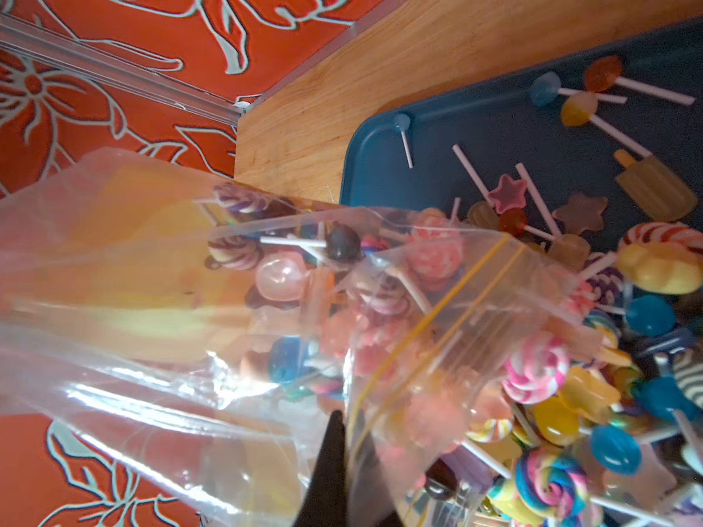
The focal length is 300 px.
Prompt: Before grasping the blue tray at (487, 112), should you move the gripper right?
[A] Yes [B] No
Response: [A]

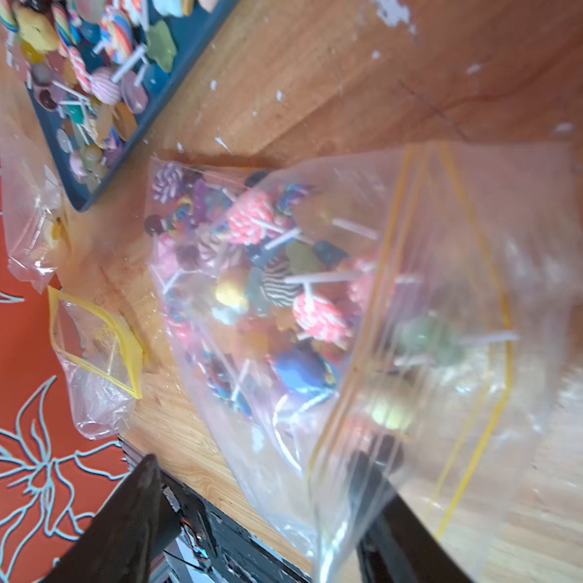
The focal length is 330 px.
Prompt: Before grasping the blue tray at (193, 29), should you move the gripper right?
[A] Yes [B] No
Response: [B]

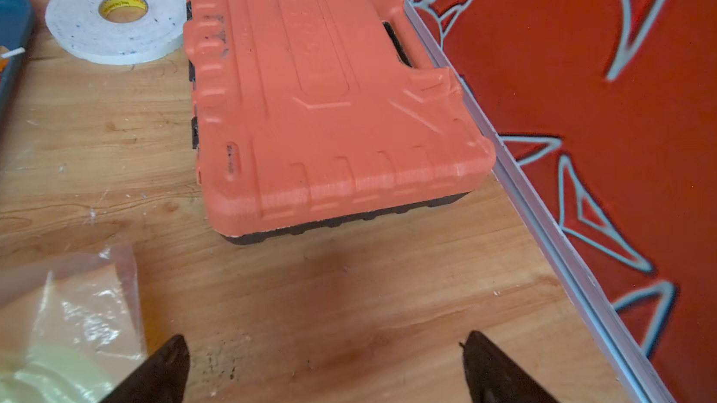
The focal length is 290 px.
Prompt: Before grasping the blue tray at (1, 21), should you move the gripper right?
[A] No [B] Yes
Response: [A]

